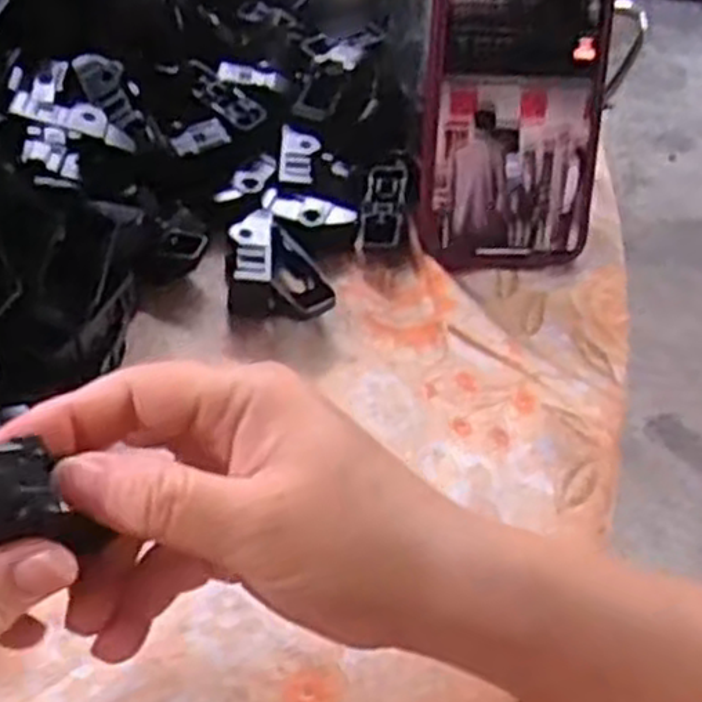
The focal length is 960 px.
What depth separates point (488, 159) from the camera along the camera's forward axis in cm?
42.3

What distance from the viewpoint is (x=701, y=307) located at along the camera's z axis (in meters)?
1.373

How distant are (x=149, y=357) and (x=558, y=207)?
0.625 feet

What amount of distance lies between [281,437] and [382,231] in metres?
0.196

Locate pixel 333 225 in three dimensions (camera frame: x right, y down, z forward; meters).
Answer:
(-0.008, -0.054, 0.425)

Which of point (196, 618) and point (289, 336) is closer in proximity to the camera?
point (196, 618)

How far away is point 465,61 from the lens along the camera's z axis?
0.412m

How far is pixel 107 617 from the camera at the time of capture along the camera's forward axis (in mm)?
241

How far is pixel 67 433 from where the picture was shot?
9.59 inches

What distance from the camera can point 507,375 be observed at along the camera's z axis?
15.54 inches

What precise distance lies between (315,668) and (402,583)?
0.287ft

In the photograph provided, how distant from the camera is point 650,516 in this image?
47.84 inches

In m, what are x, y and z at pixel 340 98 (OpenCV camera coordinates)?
(-0.006, -0.117, 0.456)

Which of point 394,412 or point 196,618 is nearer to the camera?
point 196,618

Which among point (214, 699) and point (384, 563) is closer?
point (384, 563)

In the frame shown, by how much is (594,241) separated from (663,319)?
37.25 inches

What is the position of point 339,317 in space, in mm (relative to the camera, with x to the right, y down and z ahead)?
(-5, -14, 408)

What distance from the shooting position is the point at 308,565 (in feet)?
0.766

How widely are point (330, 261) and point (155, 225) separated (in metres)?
0.078

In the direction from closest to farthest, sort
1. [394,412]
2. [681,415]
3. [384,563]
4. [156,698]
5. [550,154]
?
[384,563], [156,698], [394,412], [550,154], [681,415]

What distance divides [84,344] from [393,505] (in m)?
0.164

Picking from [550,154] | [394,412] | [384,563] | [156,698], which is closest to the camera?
[384,563]

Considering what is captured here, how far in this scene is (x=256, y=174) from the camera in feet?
1.439
